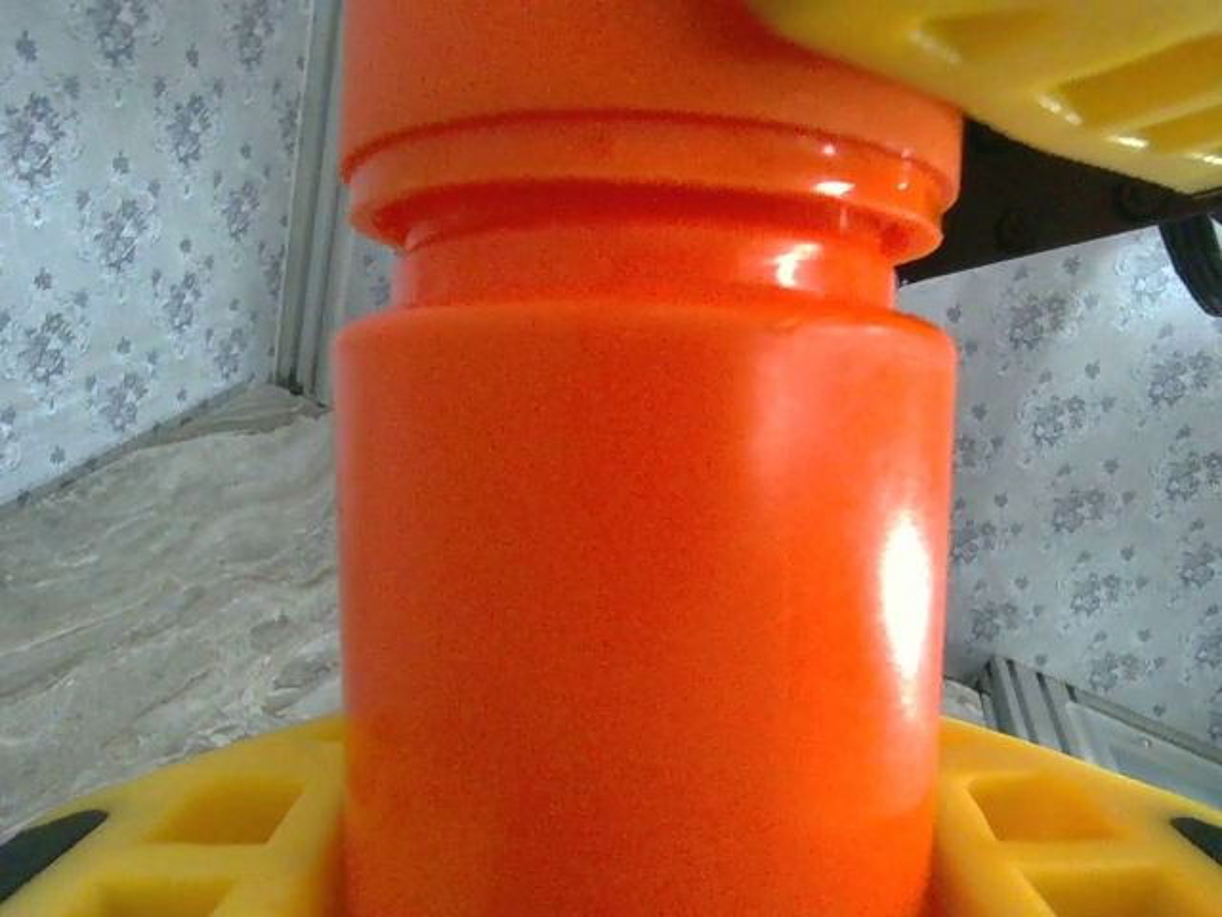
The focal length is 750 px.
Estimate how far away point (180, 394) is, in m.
0.61
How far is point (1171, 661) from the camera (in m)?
0.67
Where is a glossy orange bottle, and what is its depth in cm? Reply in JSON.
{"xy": [642, 574], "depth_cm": 4.7}
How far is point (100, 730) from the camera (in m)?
0.38
